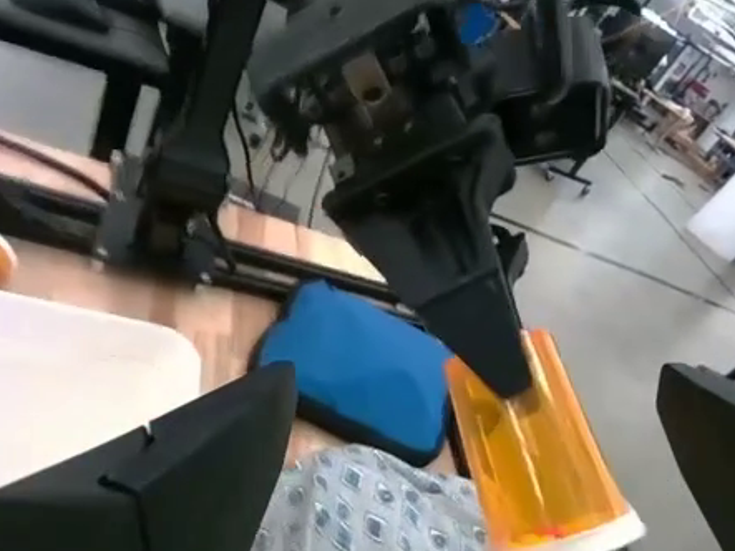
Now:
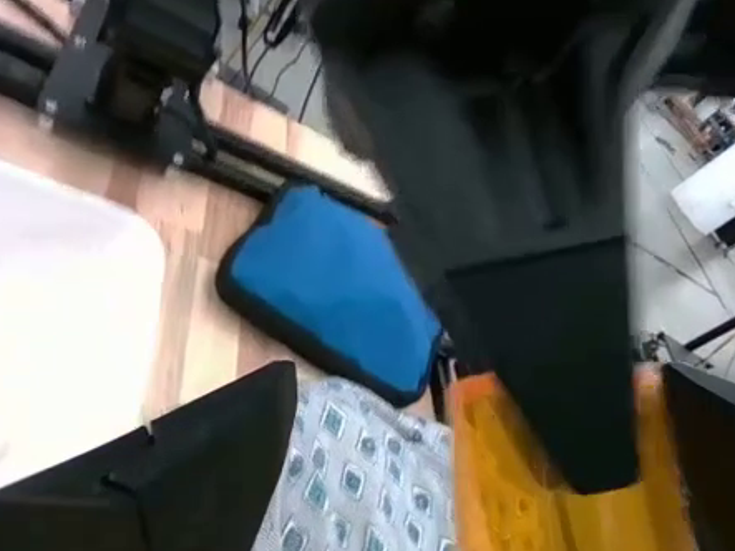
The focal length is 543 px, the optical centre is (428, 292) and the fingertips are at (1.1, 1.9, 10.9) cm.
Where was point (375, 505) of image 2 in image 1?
[396, 546]
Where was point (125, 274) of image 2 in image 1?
[170, 376]
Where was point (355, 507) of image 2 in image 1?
[379, 548]
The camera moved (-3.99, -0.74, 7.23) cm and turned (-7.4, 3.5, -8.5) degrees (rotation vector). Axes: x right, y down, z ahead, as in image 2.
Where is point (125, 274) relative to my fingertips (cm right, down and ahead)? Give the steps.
Same point in image 1: (170, 376)
Lens distortion: small
Corrected for the turn = (170, 376) rotated by (7.4, -3.5, 8.5) degrees = (125, 265)
Parallax in y = 265 - 274 = -9 px, too small to triangulate
Depth by eye: about 21.7 cm
Right of the camera = (x - centre x) * depth / focal length = (125 - 428) * 21.7 / 543 = -12.1 cm
Down from the camera = (y - centre y) * depth / focal length = (274 - 292) * 21.7 / 543 = -0.7 cm
From the fingertips = (right, down, depth) - fingertips = (-12.1, -0.7, 21.7) - (1.1, 1.9, 10.9) = (-13.2, -2.6, 10.8) cm
Would closing now pinch that exact spot? no
